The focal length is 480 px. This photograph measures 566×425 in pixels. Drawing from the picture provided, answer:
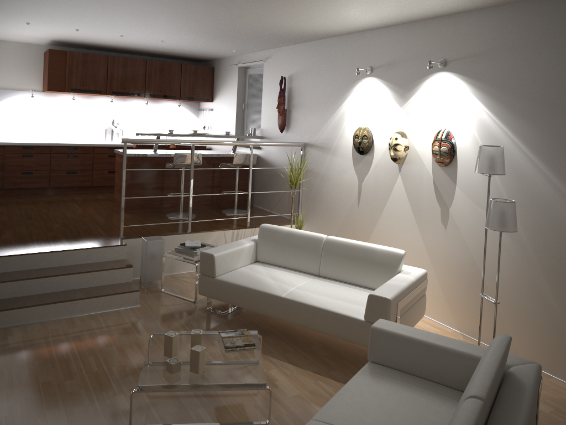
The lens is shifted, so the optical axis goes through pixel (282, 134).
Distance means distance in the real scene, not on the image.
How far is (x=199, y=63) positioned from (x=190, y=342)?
6.70 metres

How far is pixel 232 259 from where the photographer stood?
4405 mm

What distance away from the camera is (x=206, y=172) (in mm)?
6936

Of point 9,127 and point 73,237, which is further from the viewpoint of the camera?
point 9,127

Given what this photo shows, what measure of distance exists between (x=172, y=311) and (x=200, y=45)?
3.92m

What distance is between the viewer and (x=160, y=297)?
469 cm

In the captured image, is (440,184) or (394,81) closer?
(440,184)

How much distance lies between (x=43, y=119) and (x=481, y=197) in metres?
6.78

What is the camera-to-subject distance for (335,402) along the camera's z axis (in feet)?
7.88

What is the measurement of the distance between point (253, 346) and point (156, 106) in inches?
250

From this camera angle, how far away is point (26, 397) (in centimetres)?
296

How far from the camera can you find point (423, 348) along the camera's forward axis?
269 cm

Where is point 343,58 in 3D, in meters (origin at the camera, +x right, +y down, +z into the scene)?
(0.71, -0.89, 5.66)

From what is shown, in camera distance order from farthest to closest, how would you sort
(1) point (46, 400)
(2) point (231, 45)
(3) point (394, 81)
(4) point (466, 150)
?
(2) point (231, 45) > (3) point (394, 81) > (4) point (466, 150) > (1) point (46, 400)

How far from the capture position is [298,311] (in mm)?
3736

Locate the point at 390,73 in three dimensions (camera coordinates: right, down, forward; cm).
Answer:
(111, -63, 501)

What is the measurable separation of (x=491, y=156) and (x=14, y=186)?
21.8 feet

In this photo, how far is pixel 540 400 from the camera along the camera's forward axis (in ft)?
10.5

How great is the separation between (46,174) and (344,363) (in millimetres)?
5653

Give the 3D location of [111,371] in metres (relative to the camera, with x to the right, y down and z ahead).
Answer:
(-1.17, 1.61, 3.31)

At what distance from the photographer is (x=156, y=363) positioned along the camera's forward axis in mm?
2957

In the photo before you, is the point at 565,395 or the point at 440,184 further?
the point at 440,184

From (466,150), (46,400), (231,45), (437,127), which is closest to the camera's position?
(46,400)
